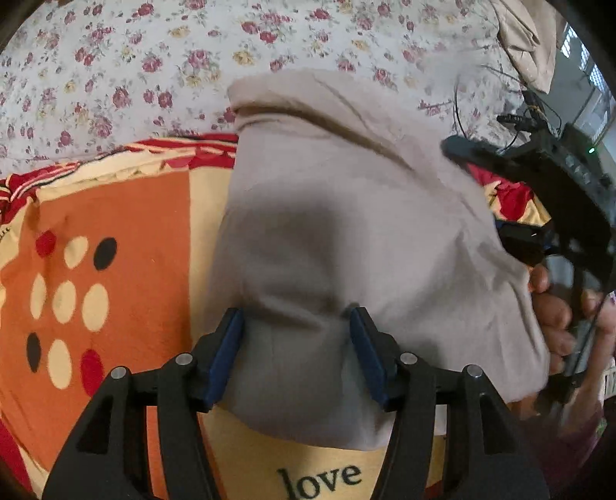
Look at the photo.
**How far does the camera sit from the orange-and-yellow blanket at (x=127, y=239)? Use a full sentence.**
In camera coordinates, the orange-and-yellow blanket at (x=127, y=239) has a depth of 169 millimetres.

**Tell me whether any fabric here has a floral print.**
Yes, there is fabric with a floral print.

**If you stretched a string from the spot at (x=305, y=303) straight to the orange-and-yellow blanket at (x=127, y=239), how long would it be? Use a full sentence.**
Between the spot at (x=305, y=303) and the orange-and-yellow blanket at (x=127, y=239), the distance is 166 millimetres.

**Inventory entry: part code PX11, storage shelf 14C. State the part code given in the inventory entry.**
The part code is PX11.

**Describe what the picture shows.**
A two-fingered black gripper reaches toward a grey piece of clothing lying on a colourful patterned blanket and a floral sheet, while a hand holds a black device at the right.

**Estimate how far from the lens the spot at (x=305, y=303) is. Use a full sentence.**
The camera depth at the spot at (x=305, y=303) is 115 millimetres.

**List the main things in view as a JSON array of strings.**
["grey garment", "patterned orange and yellow blanket", "floral sheet", "black gripper with two fingers", "black handheld device", "hand"]

